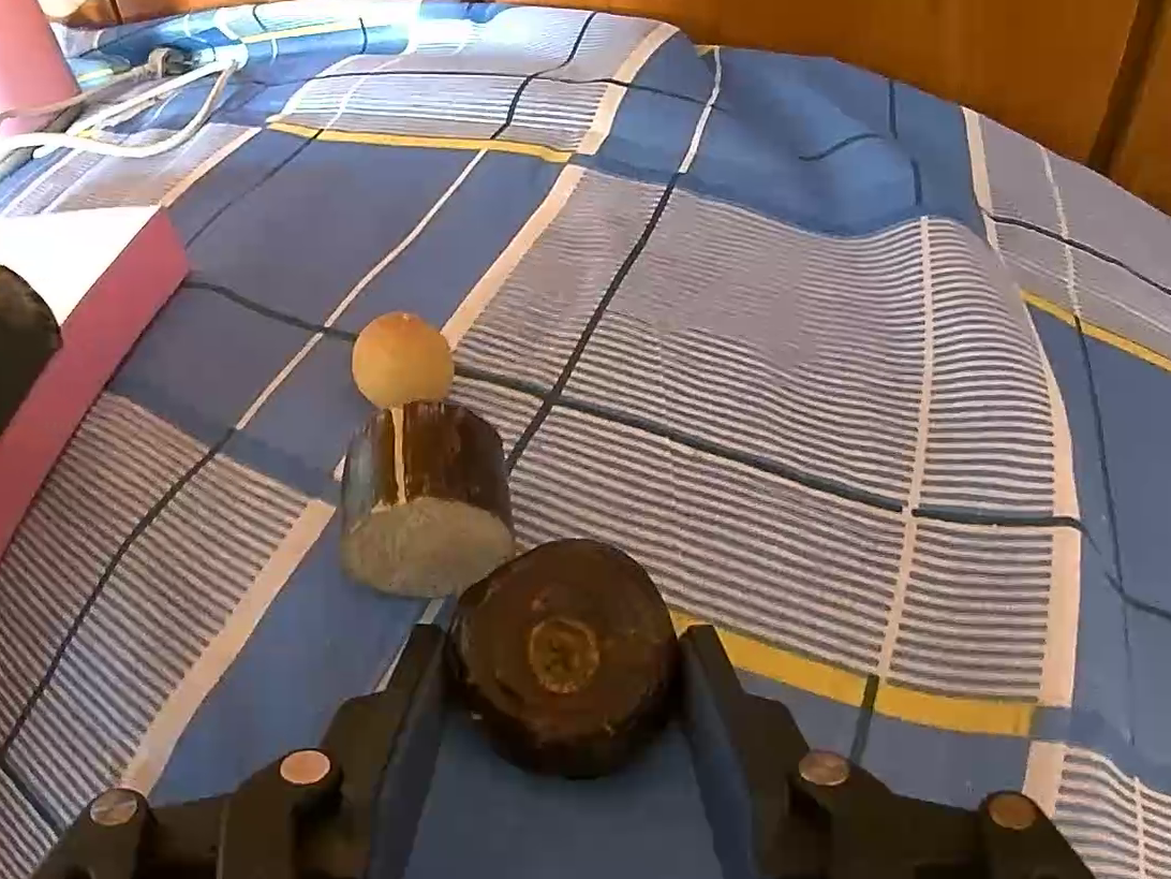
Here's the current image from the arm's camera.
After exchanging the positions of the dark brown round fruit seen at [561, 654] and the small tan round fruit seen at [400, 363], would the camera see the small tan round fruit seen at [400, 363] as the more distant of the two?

No

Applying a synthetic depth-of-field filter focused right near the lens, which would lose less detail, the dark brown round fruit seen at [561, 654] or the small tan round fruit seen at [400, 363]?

The dark brown round fruit

